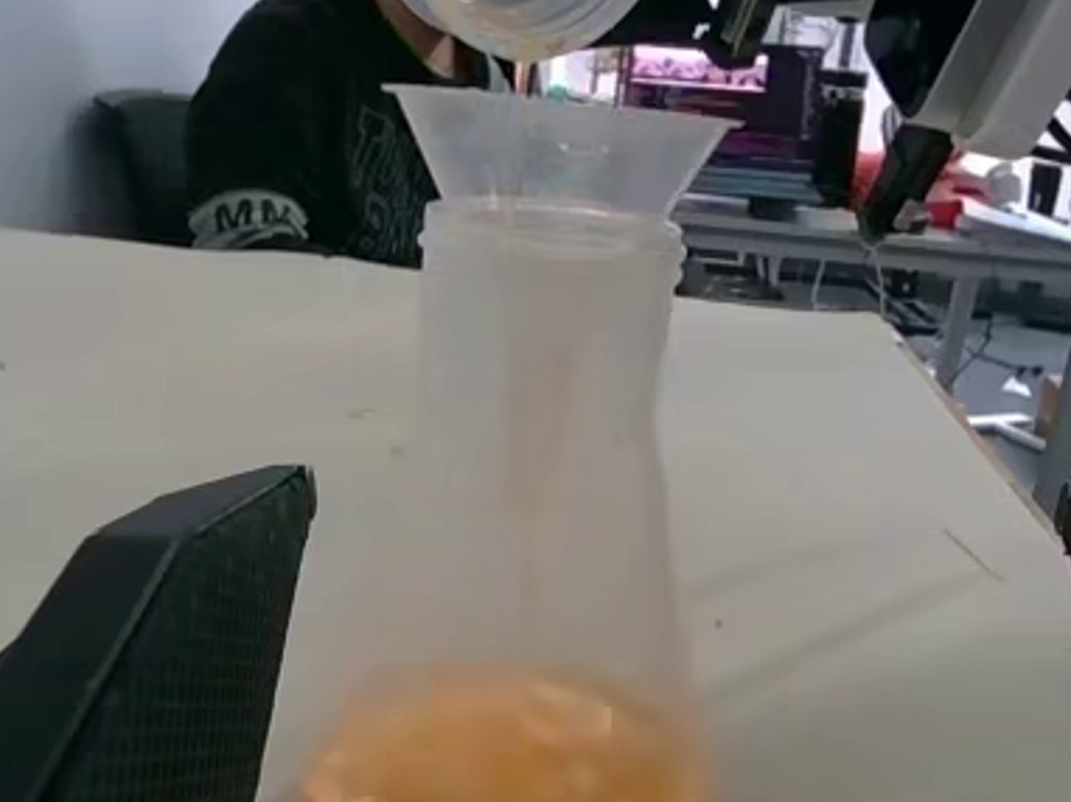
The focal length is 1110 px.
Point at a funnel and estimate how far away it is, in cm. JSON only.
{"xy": [528, 150], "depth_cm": 15.8}
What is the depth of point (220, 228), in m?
0.95
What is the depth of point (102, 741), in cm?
6.1
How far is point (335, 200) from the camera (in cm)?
101.9
